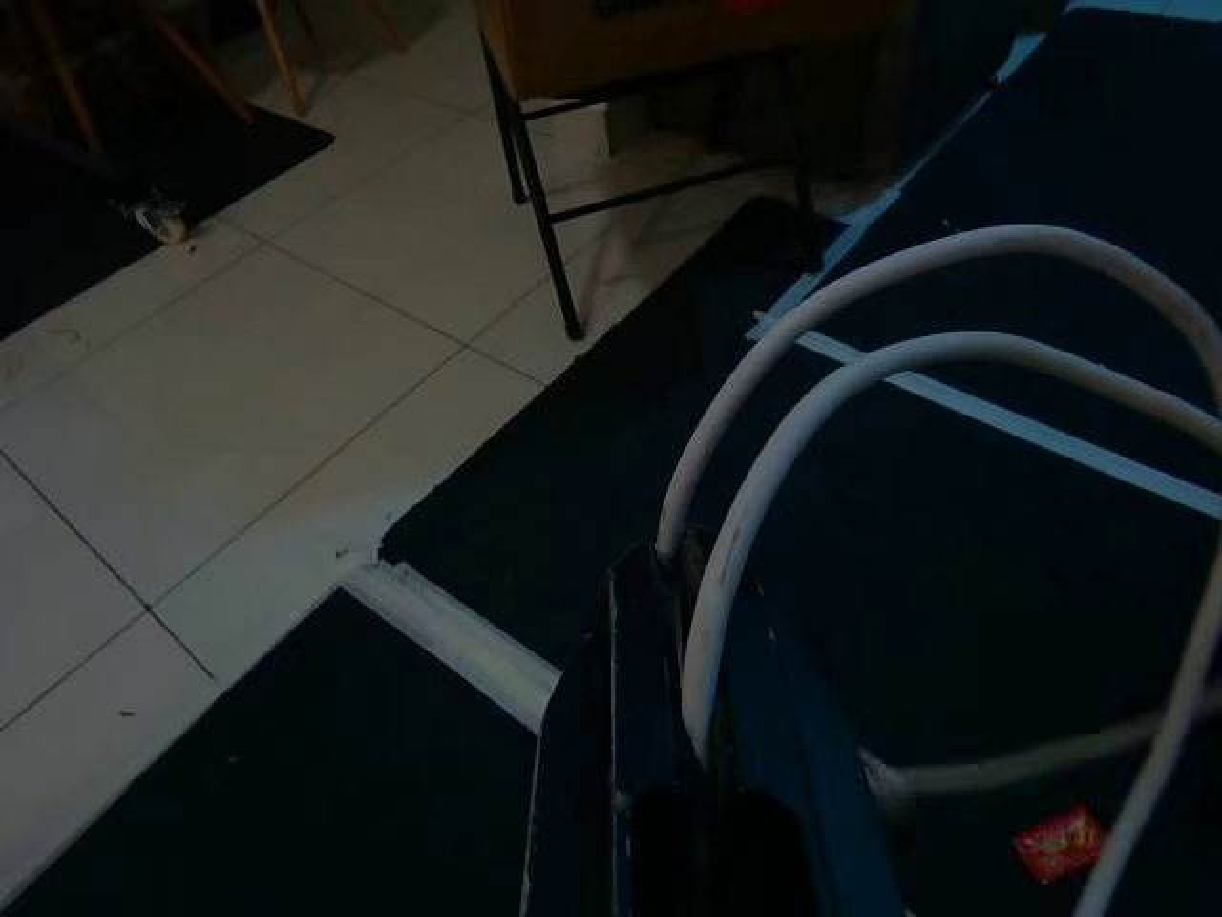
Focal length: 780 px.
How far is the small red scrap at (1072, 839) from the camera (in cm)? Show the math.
Physical span: about 6.8 cm
Edge pixels: (1026, 863), (1099, 826)
Apparent span = sqrt((1099 - 1026)^2 + (863 - 826)^2) = 82 px
Distance from the camera = focal length * physical span / apparent span = 780 * 6.8 / 82 = 64.7 cm
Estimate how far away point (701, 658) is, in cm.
7.6
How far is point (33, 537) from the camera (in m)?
1.056
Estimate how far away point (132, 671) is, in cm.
91.2
